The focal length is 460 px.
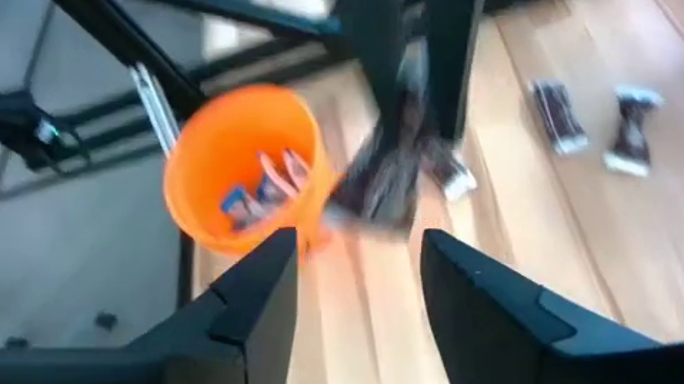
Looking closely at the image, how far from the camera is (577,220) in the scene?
390 mm

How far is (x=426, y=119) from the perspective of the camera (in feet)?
0.37

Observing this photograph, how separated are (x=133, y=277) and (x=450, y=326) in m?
1.68

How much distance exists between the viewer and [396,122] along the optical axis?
0.12 metres

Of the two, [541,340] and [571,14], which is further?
[571,14]

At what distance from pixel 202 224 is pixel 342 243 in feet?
0.43

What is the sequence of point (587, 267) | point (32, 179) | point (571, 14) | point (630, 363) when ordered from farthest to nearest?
point (32, 179) > point (571, 14) > point (587, 267) > point (630, 363)

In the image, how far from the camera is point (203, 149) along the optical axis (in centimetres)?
43.7

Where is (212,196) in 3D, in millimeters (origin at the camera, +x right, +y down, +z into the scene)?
(-127, 4, 449)

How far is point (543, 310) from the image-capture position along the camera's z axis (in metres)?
0.07

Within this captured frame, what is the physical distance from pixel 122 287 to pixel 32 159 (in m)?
1.07

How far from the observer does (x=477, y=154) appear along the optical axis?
44.5 centimetres

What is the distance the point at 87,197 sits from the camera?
1839mm

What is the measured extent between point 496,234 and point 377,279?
0.364ft

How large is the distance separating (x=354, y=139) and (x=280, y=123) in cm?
9.5

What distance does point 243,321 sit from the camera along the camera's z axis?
0.214 feet

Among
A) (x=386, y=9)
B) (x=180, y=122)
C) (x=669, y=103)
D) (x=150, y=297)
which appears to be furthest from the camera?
(x=150, y=297)

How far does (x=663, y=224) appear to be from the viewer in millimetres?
368

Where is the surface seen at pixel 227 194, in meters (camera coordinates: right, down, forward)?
(-0.115, 0.003, 0.466)

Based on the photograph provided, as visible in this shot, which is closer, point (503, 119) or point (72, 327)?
point (503, 119)

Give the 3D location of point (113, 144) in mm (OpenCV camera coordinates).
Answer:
(-317, -65, 630)

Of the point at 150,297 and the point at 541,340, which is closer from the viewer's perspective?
the point at 541,340

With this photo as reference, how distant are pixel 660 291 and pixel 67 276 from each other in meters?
1.84
